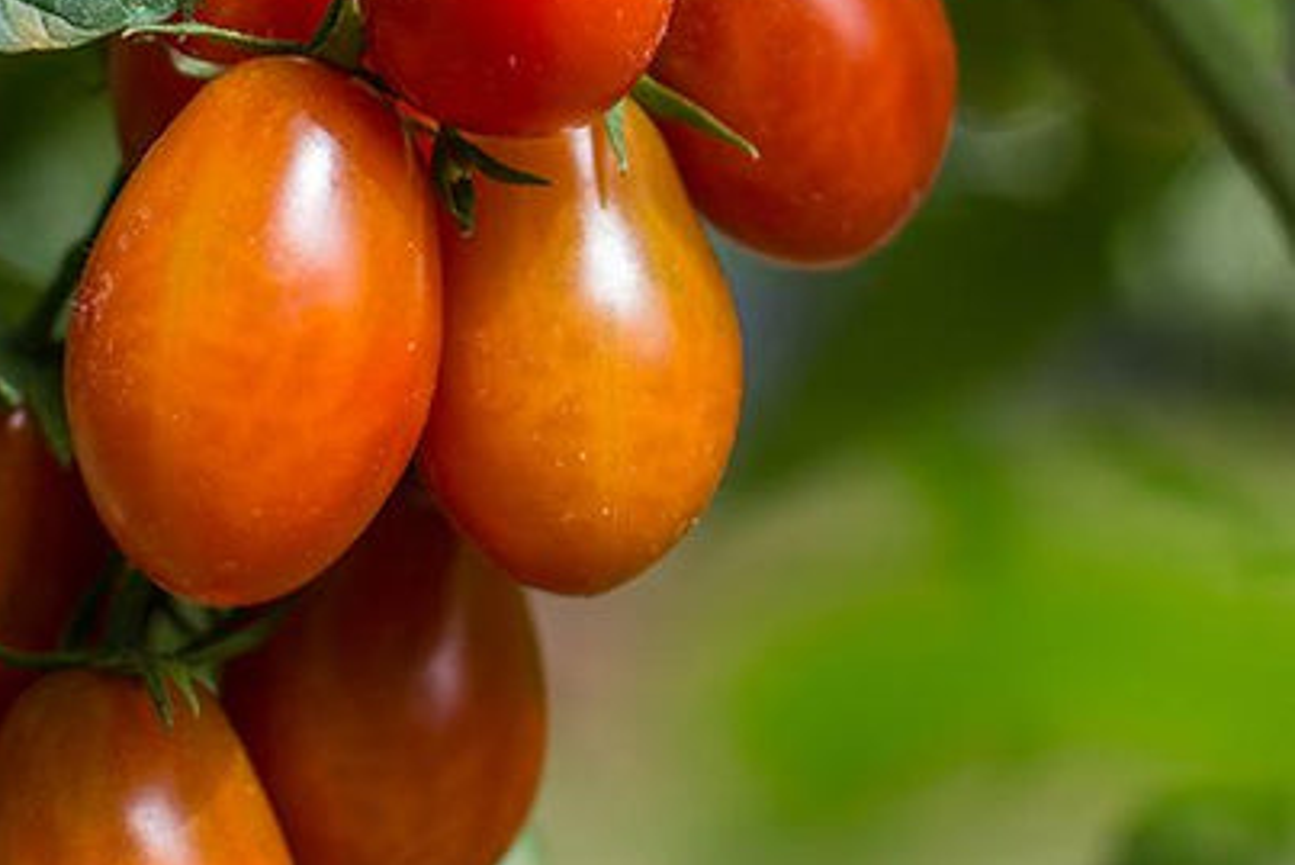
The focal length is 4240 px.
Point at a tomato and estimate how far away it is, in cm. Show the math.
Position in the image: (258, 332)
Opposite edges: (200, 596), (310, 62)
Size in pixels = sqrt((310 - 200)^2 + (596 - 62)^2) = 545 px
Physical size ≈ 4.1 cm
Depth = focal length * physical size / size in pixels = 4240 * 4.1 / 545 = 31.9 cm
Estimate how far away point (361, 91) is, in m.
0.324
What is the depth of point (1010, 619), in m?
0.206
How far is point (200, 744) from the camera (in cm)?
35.0
